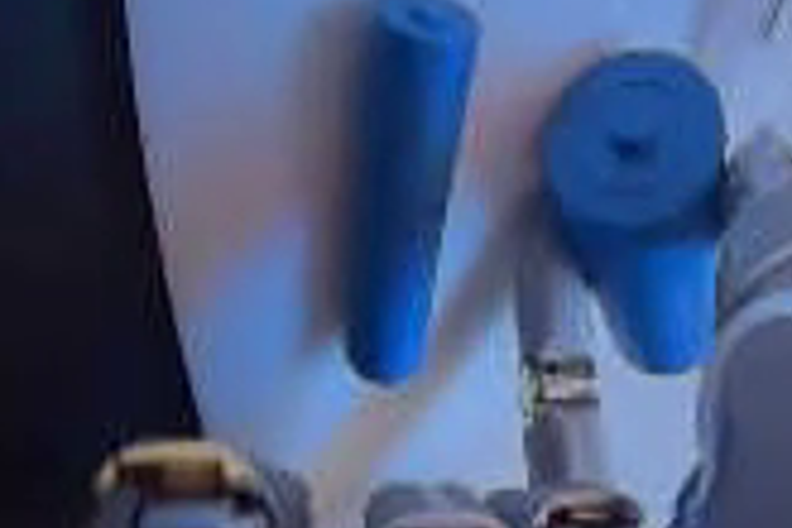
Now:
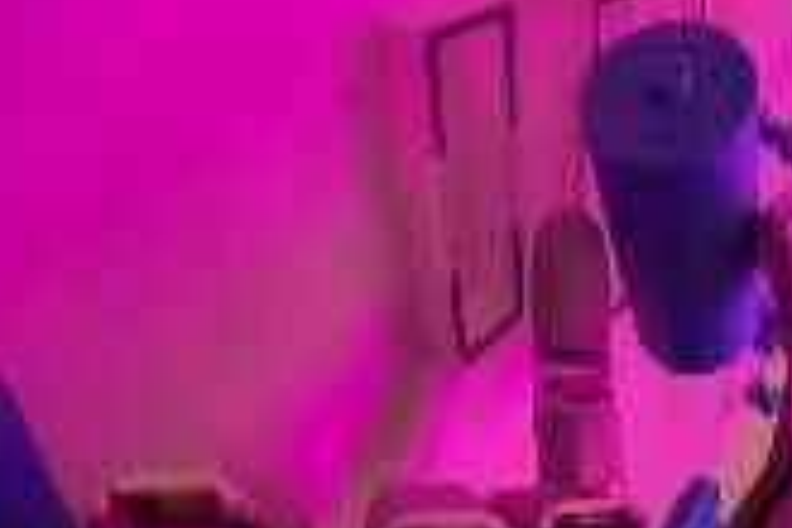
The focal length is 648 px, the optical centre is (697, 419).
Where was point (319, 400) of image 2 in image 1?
hidden
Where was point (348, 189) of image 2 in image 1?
[686, 21]
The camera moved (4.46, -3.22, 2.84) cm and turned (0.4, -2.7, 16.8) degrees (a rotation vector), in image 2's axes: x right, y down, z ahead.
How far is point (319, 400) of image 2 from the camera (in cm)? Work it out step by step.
Same point in image 1: hidden, so can't triangulate
Depth by eye: about 11.0 cm
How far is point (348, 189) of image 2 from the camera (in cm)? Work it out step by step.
Same point in image 1: (686, 21)
Lens distortion: too large to triangulate
Depth by eye: about 9.9 cm
